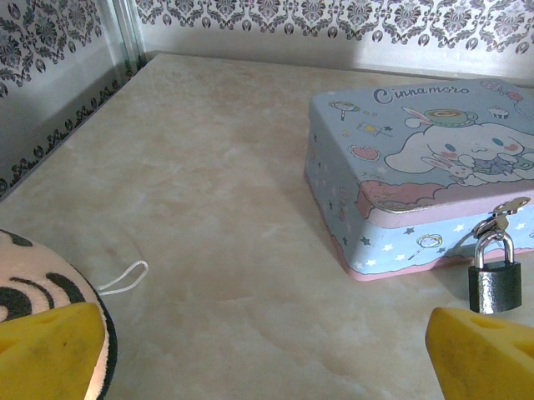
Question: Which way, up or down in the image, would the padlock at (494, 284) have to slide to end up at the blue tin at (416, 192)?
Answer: up

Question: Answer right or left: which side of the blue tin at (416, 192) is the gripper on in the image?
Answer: left

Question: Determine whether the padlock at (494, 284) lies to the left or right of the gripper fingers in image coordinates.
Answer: right

